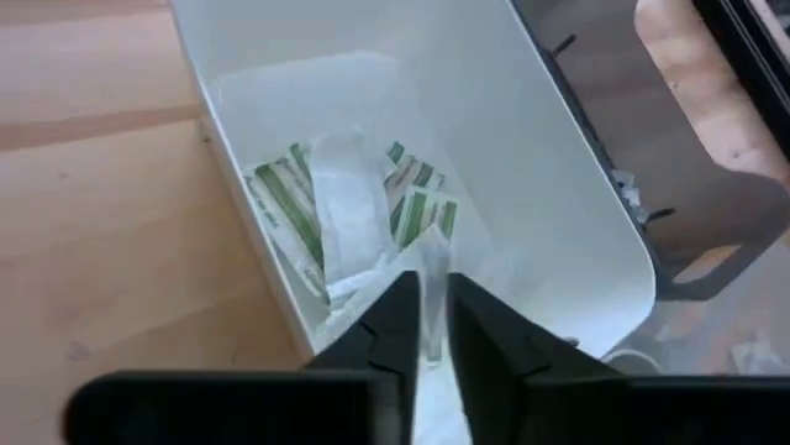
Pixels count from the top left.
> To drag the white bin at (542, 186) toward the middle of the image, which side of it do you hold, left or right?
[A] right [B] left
B
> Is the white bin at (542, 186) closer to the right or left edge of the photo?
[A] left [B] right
B
